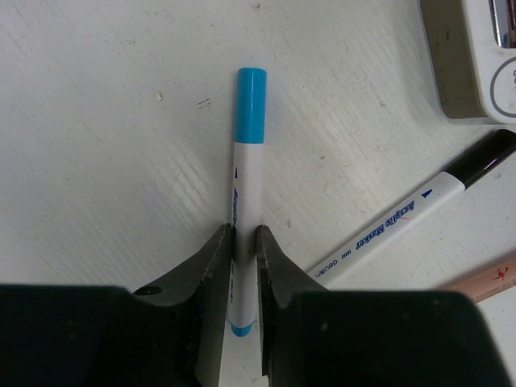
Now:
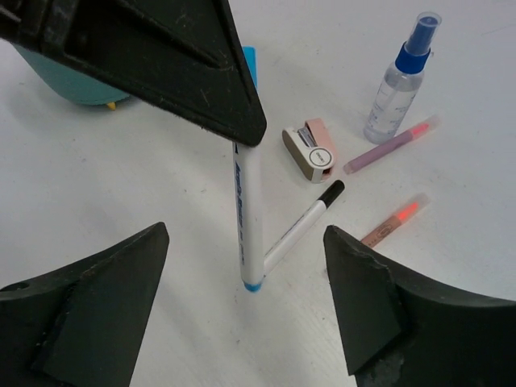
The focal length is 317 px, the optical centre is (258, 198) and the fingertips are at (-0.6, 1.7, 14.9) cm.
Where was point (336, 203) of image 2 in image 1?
[484, 180]
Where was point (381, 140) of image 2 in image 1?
out of view
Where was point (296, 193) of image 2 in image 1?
[407, 140]
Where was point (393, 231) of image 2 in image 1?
out of view
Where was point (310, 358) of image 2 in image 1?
out of view
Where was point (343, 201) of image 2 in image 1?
[497, 175]
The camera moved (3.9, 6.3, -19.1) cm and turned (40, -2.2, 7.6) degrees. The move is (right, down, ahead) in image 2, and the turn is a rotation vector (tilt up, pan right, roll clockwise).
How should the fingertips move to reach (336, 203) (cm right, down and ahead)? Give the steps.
In image 1: (484, 180)
Lens distortion: small
With the camera's turn undone = (484, 180) rotated by (-40, 2.2, -7.6) degrees = (564, 394)
Disparity in x = 564 - 336 = 228 px
Pixels from centre = 564 - 258 = 306 px
Depth = (focal length * move right - pixels from centre * move ahead) / disparity = (317 * 3.9 - 306 * (-19.1)) / 228 = (1236.3 - (-5844.6)) / 228 = 7080.9 / 228 = 31.1 cm
Right of the camera = (x - centre x) * depth / focal length = (336 - 258) * 31.1 / 317 = 7.7 cm
Down from the camera = (y - centre y) * depth / focal length = (203 - 198) * 31.1 / 317 = 0.5 cm
From the fingertips = (right, down, depth) - fingertips = (7.7, 0.5, 31.1) - (-0.6, 1.7, 14.9) = (8.3, -1.2, 16.2) cm
Is that point where the fingertips would close? no
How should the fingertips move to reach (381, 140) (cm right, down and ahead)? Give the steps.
In image 1: out of view, so can't triangulate
Estimated depth: about 32.6 cm
Right of the camera: about 12.8 cm
Down from the camera: about -6.0 cm
From the fingertips = (right, down, depth) - fingertips = (12.8, -6.0, 32.6) - (-0.6, 1.7, 14.9) = (13.4, -7.7, 17.7) cm
Is that point where the fingertips would close? no
